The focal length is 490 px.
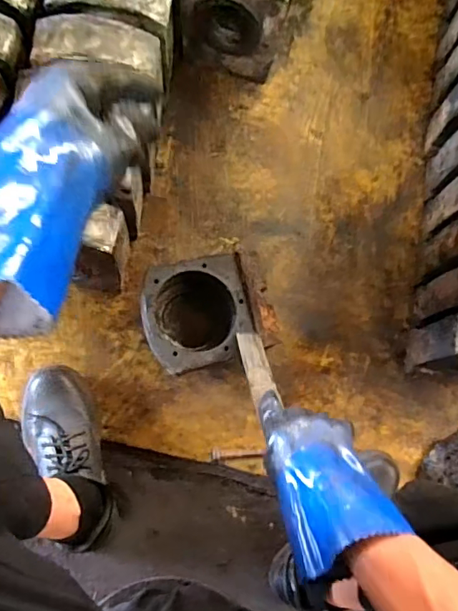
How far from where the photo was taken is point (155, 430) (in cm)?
74.5

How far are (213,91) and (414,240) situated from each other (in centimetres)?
43.5

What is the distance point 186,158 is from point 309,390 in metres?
0.44

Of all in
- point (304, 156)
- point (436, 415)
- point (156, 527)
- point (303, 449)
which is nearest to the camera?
point (303, 449)

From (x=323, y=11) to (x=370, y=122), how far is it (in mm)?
220

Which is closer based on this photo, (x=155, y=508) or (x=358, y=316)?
(x=155, y=508)

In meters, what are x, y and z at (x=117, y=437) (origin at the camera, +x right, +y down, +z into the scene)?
(-0.175, 0.209, 0.745)

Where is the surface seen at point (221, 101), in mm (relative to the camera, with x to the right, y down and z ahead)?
(-12, -342, 899)

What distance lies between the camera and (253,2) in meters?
0.76

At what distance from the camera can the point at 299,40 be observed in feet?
3.12

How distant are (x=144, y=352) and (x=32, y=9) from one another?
0.48m

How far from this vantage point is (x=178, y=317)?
2.547 feet

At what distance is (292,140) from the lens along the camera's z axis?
0.90 m

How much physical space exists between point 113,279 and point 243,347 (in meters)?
0.25

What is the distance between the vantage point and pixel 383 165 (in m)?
0.91

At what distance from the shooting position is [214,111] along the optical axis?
0.89m

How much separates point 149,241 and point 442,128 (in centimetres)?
51.9

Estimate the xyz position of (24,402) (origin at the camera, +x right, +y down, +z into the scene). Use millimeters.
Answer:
(-306, 148, 718)

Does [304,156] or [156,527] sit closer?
[156,527]

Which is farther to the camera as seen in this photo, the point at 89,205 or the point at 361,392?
the point at 361,392

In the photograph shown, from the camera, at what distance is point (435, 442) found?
2.620ft

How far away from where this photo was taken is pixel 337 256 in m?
0.85

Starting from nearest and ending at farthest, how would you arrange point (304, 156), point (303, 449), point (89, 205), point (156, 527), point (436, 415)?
point (89, 205) < point (303, 449) < point (156, 527) < point (436, 415) < point (304, 156)
